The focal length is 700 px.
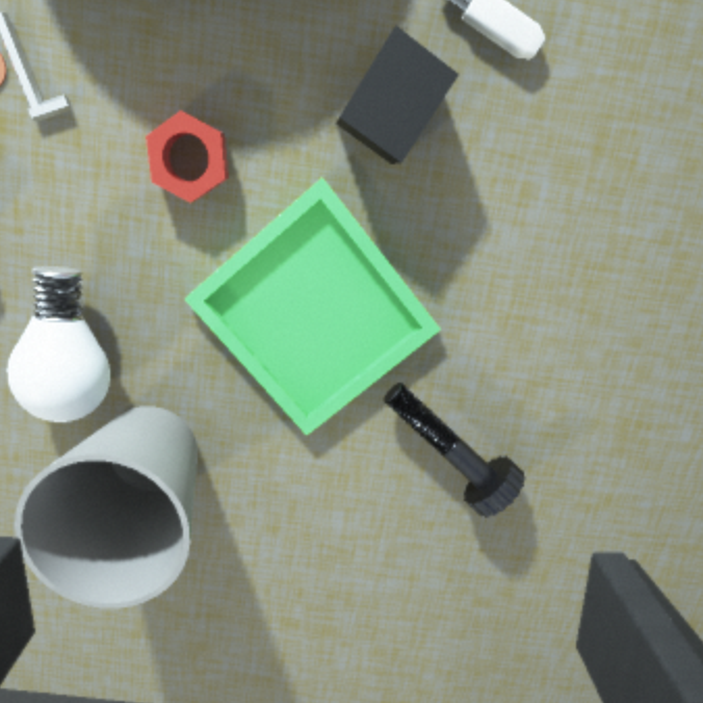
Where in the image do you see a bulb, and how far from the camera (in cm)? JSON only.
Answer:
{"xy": [59, 352], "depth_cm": 37.0}

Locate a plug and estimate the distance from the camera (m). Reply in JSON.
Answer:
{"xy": [493, 17], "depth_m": 0.378}

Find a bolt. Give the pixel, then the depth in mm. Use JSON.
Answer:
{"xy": [485, 479], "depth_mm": 423}

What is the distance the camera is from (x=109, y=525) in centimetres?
39.2

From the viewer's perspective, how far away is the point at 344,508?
45.1 cm

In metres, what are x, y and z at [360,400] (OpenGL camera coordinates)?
(0.006, -0.031, -0.435)

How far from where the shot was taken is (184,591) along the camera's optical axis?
0.459 m

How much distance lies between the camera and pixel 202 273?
41.2 cm

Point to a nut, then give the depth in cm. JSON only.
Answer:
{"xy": [163, 161], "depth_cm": 37.8}

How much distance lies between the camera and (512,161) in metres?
0.408

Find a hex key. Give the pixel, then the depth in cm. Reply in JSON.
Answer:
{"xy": [25, 75], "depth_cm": 37.7}

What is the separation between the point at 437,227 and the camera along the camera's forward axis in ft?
1.357

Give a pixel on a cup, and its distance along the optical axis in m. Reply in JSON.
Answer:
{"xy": [113, 512], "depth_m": 0.403}

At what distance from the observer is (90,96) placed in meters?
0.387

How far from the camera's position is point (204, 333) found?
0.420 metres
